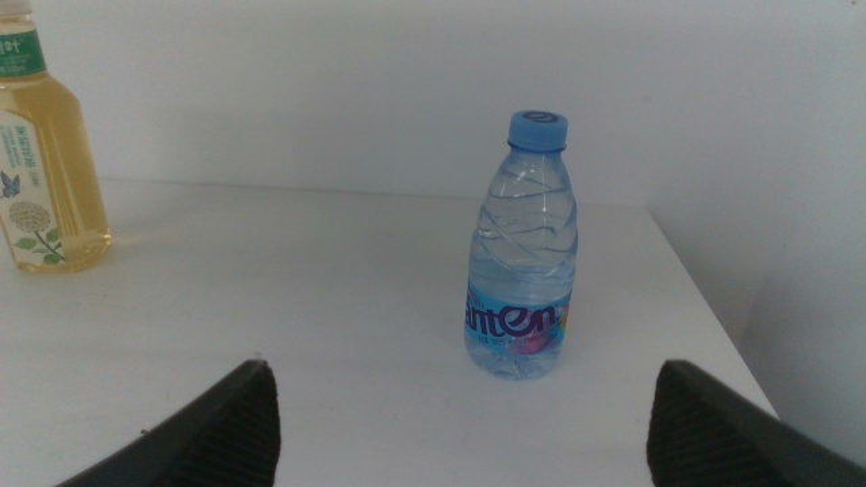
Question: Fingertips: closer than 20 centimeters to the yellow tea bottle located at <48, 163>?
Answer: No

